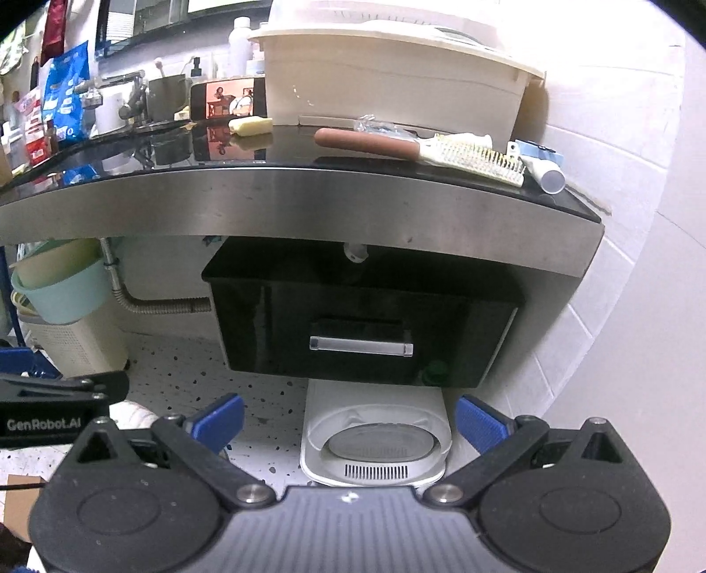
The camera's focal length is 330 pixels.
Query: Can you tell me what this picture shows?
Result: A two-fingered gripper with blue pads faces a cluttered dark counter with a black drawer beneath it, in a room with a speckled floor.
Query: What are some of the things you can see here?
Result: A brush, a large plastic tub, bottles, a black drawer and basins
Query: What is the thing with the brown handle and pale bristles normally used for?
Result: Brushing hair
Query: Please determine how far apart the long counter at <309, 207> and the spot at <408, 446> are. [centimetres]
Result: The 3D distance between the long counter at <309, 207> and the spot at <408, 446> comes to 56.7 centimeters.
